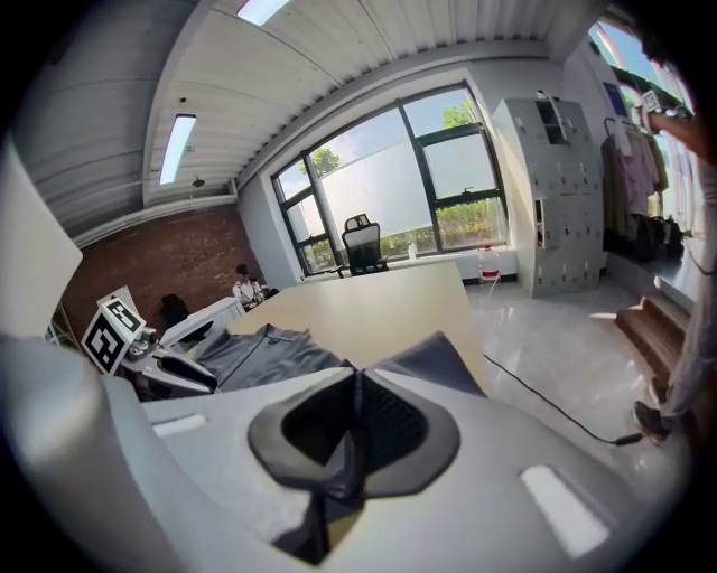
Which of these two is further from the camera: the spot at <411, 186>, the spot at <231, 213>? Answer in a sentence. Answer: The spot at <231, 213> is the farther one.
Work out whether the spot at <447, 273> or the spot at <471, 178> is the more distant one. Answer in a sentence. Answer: The spot at <471, 178> is the more distant one.
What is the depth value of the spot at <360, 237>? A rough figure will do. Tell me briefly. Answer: 207 centimeters, roughly.
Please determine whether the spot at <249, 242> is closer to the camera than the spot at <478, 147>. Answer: No.
